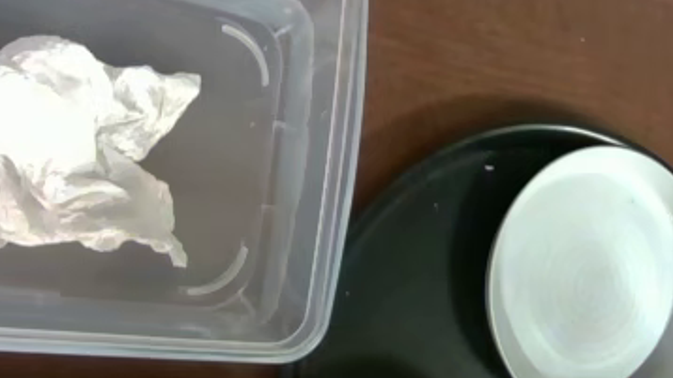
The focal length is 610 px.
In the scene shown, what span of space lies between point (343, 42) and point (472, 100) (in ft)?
0.512

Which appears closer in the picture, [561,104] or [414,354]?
[414,354]

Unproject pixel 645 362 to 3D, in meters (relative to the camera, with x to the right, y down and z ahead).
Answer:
(0.220, 0.123, 0.407)

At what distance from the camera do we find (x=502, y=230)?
36.8 centimetres

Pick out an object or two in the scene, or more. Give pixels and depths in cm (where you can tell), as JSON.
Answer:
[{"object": "clear tub", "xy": [297, 128]}, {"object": "pale plate", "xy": [598, 288], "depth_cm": 40.4}, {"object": "white tissue", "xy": [62, 147], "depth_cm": 28.7}]

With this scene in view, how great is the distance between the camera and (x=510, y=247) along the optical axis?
386 mm

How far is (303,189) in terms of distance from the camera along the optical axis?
1.058ft

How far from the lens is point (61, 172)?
11.27 inches

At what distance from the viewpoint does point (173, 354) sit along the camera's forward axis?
0.987 ft

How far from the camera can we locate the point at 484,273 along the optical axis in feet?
1.256

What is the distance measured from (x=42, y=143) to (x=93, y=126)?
24 mm

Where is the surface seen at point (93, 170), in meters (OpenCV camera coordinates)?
(-0.112, -0.008, 0.297)

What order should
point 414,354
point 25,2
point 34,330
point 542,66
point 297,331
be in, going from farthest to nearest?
point 542,66
point 414,354
point 25,2
point 34,330
point 297,331

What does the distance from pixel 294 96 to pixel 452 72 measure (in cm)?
10.9

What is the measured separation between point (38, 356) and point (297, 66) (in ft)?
0.665

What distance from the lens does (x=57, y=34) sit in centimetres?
32.5

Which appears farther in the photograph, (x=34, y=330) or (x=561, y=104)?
(x=561, y=104)

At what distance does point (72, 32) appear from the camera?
0.327m
